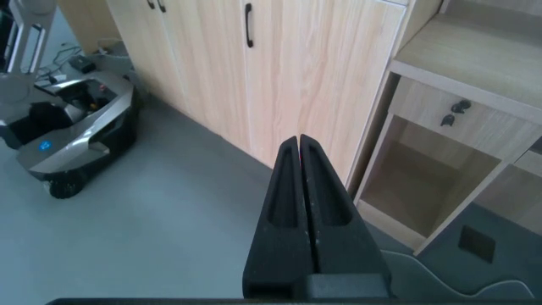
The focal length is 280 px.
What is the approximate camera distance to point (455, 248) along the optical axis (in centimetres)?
100.4

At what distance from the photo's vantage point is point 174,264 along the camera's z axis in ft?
3.116

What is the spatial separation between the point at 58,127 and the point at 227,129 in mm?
654

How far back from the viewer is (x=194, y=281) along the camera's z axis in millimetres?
917

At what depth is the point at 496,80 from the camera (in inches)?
21.95

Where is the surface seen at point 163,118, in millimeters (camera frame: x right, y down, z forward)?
(-525, -226, 1354)

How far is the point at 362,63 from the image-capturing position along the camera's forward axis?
64.1 centimetres

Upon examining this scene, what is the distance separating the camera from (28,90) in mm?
970

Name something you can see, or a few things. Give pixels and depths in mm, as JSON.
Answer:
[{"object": "grey floor", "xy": [170, 212], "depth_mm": 1062}, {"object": "cabinet doors", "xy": [279, 67], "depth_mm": 790}]

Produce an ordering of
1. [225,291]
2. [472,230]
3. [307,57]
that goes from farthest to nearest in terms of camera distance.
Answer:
[472,230]
[225,291]
[307,57]

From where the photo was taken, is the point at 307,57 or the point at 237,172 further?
the point at 237,172

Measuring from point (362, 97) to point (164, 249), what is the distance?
79.8cm

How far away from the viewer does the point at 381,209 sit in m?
0.969

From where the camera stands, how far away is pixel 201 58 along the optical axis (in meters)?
0.980

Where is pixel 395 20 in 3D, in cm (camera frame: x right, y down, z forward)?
(23.6, -28.2, 55.0)

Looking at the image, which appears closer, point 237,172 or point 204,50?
point 204,50

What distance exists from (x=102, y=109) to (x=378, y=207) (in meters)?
1.094

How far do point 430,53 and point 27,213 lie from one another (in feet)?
4.563
